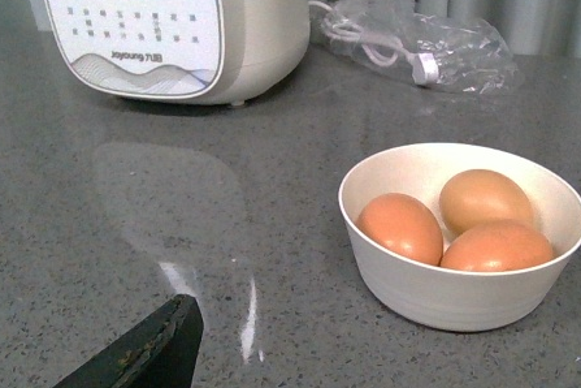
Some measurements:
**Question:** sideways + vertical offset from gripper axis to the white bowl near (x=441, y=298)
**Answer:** Move 2.6 cm to the right and 7.6 cm down.

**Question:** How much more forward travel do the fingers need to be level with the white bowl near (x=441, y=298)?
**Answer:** Around 9.0 cm forward.

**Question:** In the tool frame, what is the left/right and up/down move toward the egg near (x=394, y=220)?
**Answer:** The alignment correction needed for the egg near (x=394, y=220) in the gripper's frame is 0.8 cm to the right and 6.4 cm down.

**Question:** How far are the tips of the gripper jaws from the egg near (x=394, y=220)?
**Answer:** approx 14.7 cm

